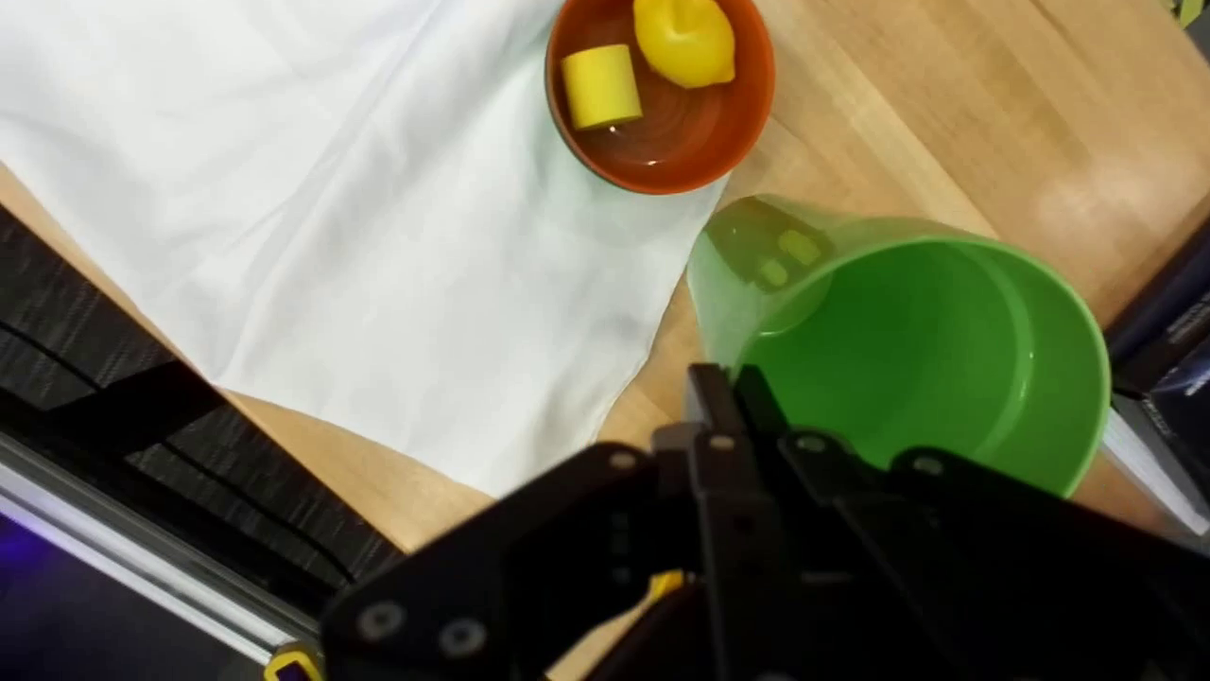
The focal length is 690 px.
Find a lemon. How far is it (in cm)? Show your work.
Pixel: (682, 26)
Opposite edges: (638, 43), (734, 43)
Span in the image = 734 - 638 = 96 px
True span ≈ 5.2 cm
Distance from the camera = focal length · true span / span in the image = 690 · 5.2 / 96 = 37.4 cm
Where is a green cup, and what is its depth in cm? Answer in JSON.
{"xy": [918, 337], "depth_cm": 23.1}
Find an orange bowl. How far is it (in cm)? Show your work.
Pixel: (662, 154)
Opposite edges: (547, 96), (771, 96)
Span in the image = 771 - 547 = 224 px
True span ≈ 12.3 cm
Distance from the camera = focal length · true span / span in the image = 690 · 12.3 / 224 = 37.9 cm
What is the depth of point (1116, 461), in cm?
49.2
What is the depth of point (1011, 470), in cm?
18.9
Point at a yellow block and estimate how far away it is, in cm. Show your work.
Pixel: (598, 72)
Opposite edges: (592, 48), (608, 125)
Span in the image = √((608 - 592)² + (125 - 48)²) = 79 px
True span ≈ 3.9 cm
Distance from the camera = focal length · true span / span in the image = 690 · 3.9 / 79 = 34.1 cm
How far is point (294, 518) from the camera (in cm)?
137.9
